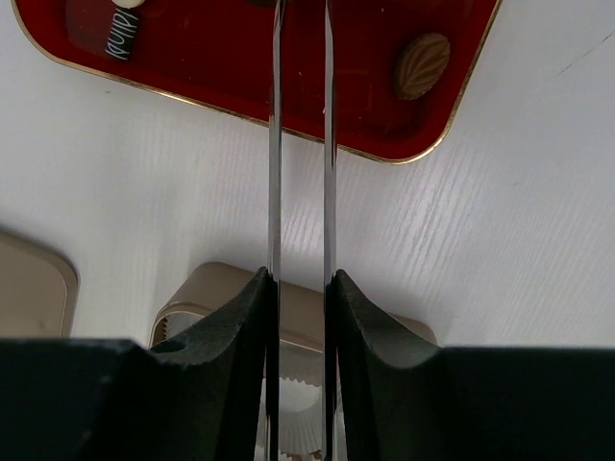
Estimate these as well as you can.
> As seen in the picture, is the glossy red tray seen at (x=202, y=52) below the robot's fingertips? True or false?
False.
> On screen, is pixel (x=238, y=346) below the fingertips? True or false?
True.
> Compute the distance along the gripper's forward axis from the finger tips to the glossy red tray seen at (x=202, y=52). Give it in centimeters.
Roughly 13.1 cm ahead of the tips.
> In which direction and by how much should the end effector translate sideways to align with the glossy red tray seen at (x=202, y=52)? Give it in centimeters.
Looks like 5.8 cm left.
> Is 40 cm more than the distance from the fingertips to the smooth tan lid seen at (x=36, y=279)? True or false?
true
